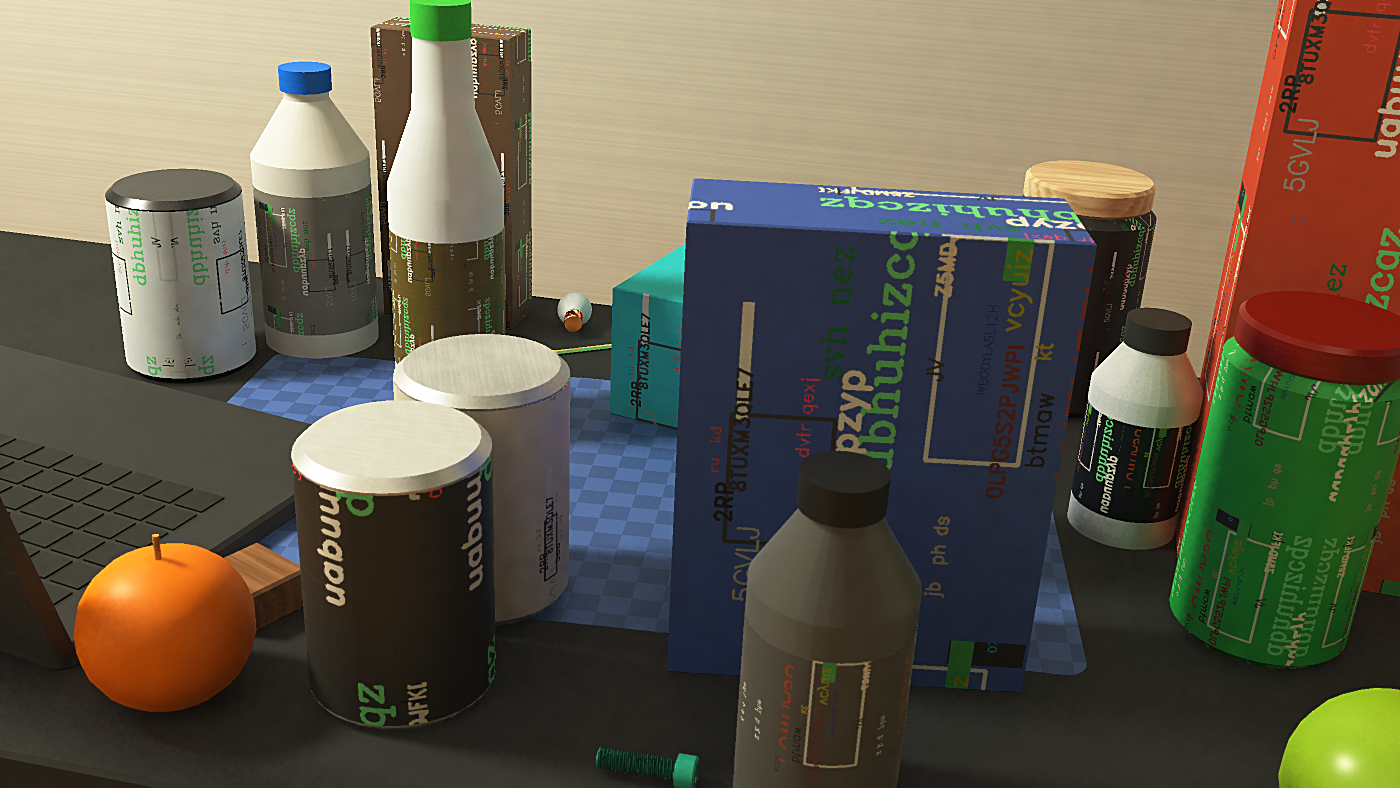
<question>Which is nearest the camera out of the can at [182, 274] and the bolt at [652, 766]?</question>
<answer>the bolt</answer>
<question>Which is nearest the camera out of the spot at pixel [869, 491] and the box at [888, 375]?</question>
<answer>the spot at pixel [869, 491]</answer>
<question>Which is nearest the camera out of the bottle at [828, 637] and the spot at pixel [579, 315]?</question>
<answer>the bottle at [828, 637]</answer>
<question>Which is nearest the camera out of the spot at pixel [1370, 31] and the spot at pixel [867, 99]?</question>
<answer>the spot at pixel [1370, 31]</answer>
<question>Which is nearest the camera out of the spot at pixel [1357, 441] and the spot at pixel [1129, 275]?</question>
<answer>the spot at pixel [1357, 441]</answer>
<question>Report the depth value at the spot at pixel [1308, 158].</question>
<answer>60.8 centimeters</answer>
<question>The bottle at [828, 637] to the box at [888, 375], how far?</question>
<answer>11.6 centimeters</answer>
